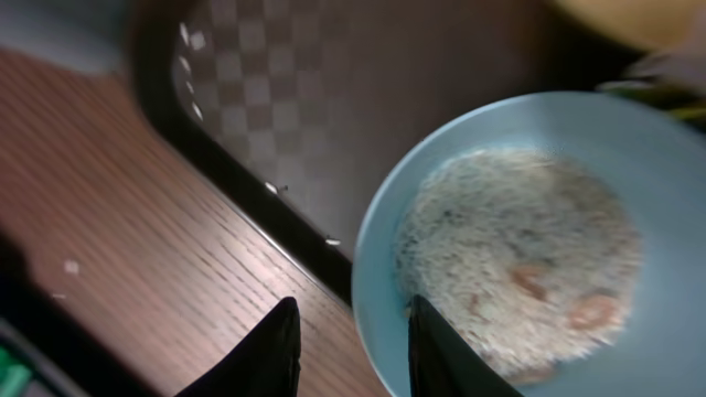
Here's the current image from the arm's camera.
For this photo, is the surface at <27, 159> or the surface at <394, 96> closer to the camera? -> The surface at <394, 96>.
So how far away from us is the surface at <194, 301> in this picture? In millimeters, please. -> 175 millimeters.
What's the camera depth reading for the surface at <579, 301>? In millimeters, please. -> 141 millimeters.
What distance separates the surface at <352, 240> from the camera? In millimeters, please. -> 162 millimeters.
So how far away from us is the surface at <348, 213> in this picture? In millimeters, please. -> 161 millimeters.
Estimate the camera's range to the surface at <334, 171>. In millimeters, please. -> 160 millimeters.
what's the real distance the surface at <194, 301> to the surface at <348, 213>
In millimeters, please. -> 89 millimeters.
